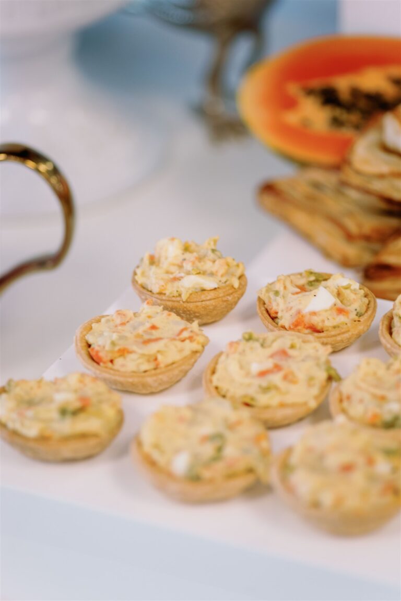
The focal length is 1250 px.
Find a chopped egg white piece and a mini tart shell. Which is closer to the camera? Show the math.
Chopped egg white piece: at (198, 282), depth: about 51.8 cm
Mini tart shell: at (128, 377), depth: about 46.9 cm
Depths: 46.9 < 51.8
Answer: mini tart shell
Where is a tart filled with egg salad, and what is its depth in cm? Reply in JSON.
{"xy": [203, 450], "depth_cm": 42.5}
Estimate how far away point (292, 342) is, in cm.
47.8
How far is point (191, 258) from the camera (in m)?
0.529
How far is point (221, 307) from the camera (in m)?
0.518
